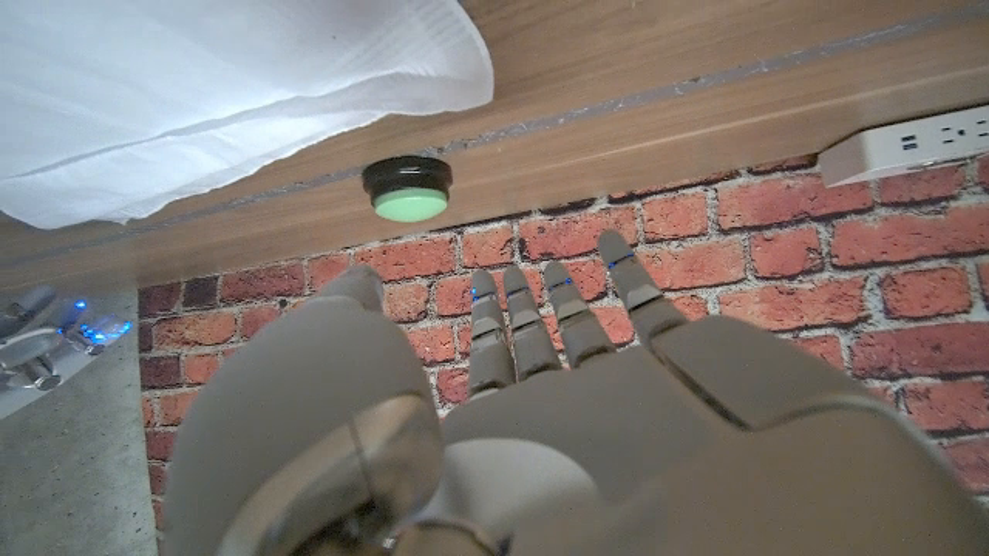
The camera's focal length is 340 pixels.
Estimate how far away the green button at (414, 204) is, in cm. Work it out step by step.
Physical size ≈ 6.6 cm
Opposite edges: (374, 204), (445, 204)
Size in the image = 445 − 374 = 71 px
Depth = focal length × physical size ÷ size in the image = 340 × 6.6 ÷ 71 = 31.6 cm
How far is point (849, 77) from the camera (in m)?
0.277
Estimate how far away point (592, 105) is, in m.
0.262
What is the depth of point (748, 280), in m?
0.490
